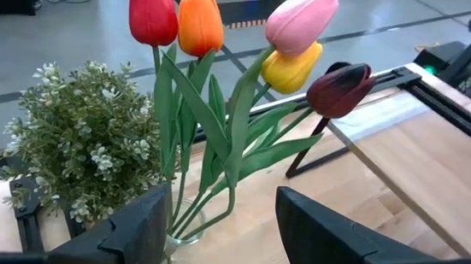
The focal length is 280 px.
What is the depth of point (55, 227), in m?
0.375
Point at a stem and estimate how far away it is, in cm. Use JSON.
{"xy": [262, 90], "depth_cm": 21.0}
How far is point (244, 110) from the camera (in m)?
0.200
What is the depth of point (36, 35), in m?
2.063
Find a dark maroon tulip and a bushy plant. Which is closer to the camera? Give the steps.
Dark maroon tulip: pixel (337, 92), depth ~ 19.2 cm
Bushy plant: pixel (84, 144), depth ~ 26.9 cm
Compare the depths: 19.2 < 26.9
Closer: dark maroon tulip
